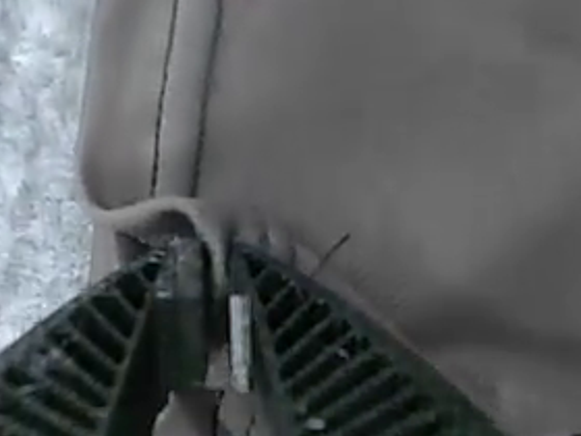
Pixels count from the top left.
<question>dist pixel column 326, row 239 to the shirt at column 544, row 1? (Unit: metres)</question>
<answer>0.050 metres</answer>
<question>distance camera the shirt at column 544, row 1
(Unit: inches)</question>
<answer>5.6 inches</answer>
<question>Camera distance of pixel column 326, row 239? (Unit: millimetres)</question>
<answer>153 millimetres</answer>
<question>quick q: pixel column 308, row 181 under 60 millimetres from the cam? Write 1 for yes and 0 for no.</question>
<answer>0</answer>
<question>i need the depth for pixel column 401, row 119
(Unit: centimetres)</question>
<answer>14.7 centimetres</answer>
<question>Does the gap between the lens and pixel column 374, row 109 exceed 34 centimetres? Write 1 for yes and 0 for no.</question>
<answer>0</answer>
